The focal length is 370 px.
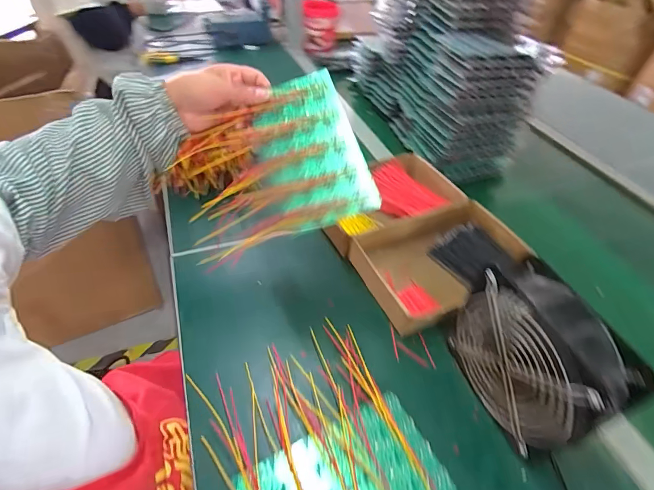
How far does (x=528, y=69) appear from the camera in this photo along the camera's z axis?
0.603m

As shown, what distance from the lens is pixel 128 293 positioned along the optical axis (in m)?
1.206

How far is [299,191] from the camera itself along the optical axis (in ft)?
1.334

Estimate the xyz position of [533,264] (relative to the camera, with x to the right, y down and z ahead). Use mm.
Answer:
(204, 19, 365)

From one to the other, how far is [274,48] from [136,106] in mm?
895

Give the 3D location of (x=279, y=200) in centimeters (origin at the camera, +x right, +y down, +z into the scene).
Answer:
(-5.2, -4.9, 40.5)

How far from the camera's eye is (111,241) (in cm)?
113.1

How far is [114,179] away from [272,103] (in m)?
0.192

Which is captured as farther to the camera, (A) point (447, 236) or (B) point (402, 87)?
(B) point (402, 87)

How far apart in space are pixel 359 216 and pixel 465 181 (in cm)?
27.7

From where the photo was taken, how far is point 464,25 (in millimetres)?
631

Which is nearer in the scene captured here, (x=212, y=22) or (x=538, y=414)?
(x=538, y=414)

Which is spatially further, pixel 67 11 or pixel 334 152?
pixel 67 11

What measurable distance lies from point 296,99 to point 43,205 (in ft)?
0.922

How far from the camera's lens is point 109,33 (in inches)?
50.62

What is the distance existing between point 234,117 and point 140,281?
96.5 cm

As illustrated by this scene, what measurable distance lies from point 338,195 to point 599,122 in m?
1.070

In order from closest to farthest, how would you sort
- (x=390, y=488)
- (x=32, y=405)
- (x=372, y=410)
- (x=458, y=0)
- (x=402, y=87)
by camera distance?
(x=32, y=405), (x=390, y=488), (x=372, y=410), (x=458, y=0), (x=402, y=87)

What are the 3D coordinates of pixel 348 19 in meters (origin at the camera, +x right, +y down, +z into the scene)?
(0.096, -0.987, 1.616)

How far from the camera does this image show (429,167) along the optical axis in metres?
0.657

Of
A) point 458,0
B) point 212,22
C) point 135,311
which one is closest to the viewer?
point 458,0

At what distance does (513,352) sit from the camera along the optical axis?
344mm

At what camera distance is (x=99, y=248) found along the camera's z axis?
1129mm
